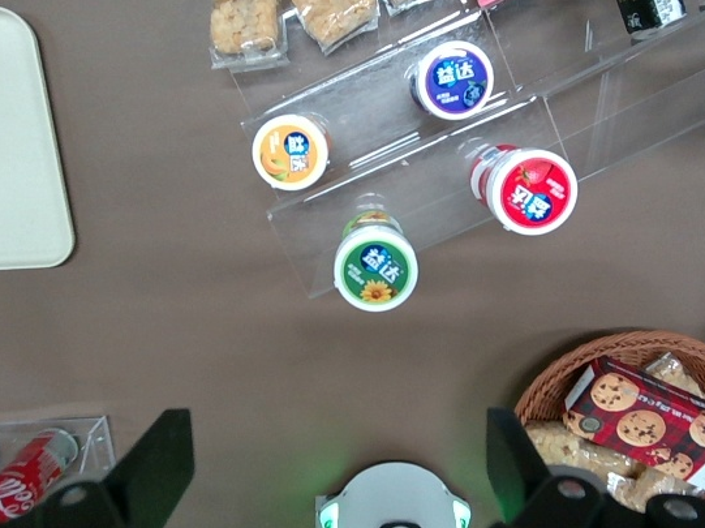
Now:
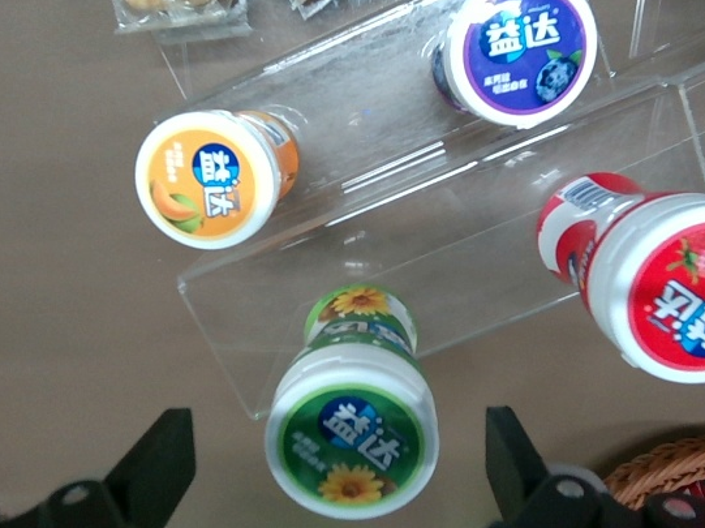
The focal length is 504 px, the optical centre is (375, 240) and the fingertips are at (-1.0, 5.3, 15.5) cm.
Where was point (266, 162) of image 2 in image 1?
[322, 142]
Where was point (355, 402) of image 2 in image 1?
[377, 247]
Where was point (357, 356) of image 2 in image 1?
[376, 228]
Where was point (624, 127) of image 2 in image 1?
[515, 120]
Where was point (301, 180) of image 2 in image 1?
[332, 157]
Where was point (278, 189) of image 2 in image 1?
[326, 158]
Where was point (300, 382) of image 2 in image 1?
[350, 240]
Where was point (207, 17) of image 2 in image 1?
[269, 57]
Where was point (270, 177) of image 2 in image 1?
[324, 150]
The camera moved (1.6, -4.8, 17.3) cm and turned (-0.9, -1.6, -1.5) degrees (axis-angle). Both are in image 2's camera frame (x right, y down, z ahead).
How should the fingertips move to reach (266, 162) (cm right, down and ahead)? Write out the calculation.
Match in image 1: (322, 142)
Lens distortion: small
Without the rotation = (322, 142) rotated by (0.9, 1.6, 1.5) degrees = (339, 133)
Parallax in x = 339 − 266 = 73 px
Pixels from centre = 339 − 375 = -36 px
Depth = (focal length × move right − pixels from centre × move ahead) ÷ parallax = (504 × 1.6 − (-36) × 17.3) ÷ 73 = (806.4 − (-622.8)) ÷ 73 = 1429.2 ÷ 73 = 19.6 cm
Right of the camera = (x − centre x) × depth ÷ focal length = (266 − 375) × 19.6 ÷ 504 = -4.2 cm
Down from the camera = (y − centre y) × depth ÷ focal length = (162 − 240) × 19.6 ÷ 504 = -3.0 cm
From the fingertips = (right, down, depth) − fingertips = (-4.2, -3.0, 19.6) − (-1.0, 5.3, 15.5) = (-3.2, -8.3, 4.1) cm
Between the fingers? no
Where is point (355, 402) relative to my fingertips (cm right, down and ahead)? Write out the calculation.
Match in image 1: (377, 247)
Lens distortion: small
Without the rotation = (377, 247) rotated by (0.9, 1.6, 1.5) degrees = (391, 239)
Parallax in y = 239 − 402 = -163 px
Pixels from centre = 239 − 240 = -1 px
Depth = (focal length × move down − pixels from centre × move ahead) ÷ parallax = (504 × (-4.8) − (-1) × 17.3) ÷ (-163) = (-2419.2 − (-17.3)) ÷ (-163) = -2401.9 ÷ (-163) = 14.7 cm
Right of the camera = (x − centre x) × depth ÷ focal length = (355 − 375) × 14.7 ÷ 504 = -0.6 cm
Down from the camera = (y − centre y) × depth ÷ focal length = (402 − 240) × 14.7 ÷ 504 = 4.7 cm
From the fingertips = (right, down, depth) − fingertips = (-0.6, 4.7, 14.7) − (-1.0, 5.3, 15.5) = (0.4, -0.6, -0.8) cm
Between the fingers? yes
